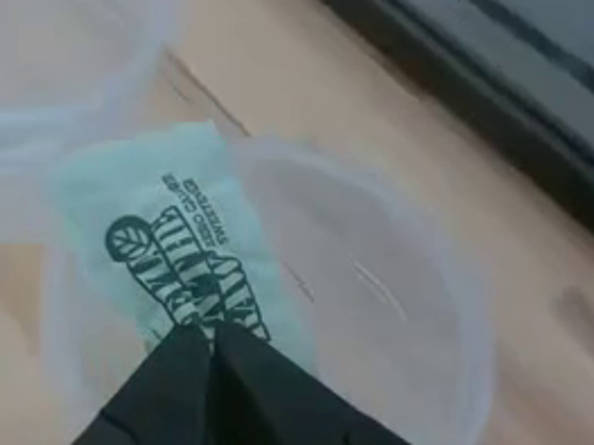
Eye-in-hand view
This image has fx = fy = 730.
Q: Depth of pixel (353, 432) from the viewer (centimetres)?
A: around 7.5cm
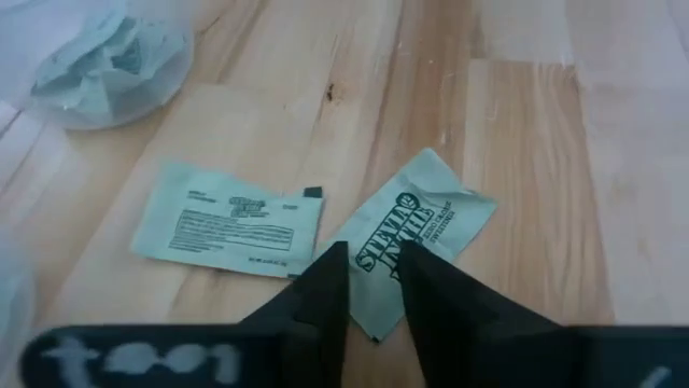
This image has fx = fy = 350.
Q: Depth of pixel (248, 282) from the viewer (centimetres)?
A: around 9.3cm
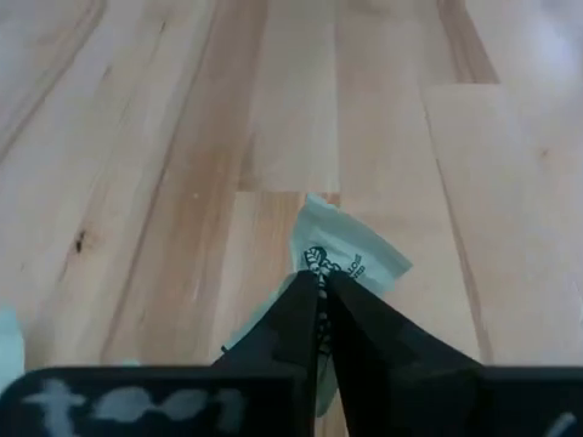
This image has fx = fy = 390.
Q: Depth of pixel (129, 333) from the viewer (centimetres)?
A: around 13.0cm
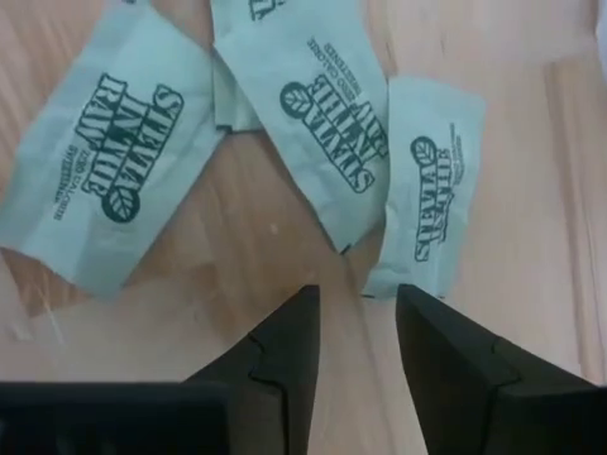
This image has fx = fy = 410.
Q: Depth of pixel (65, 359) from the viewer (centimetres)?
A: around 10.2cm
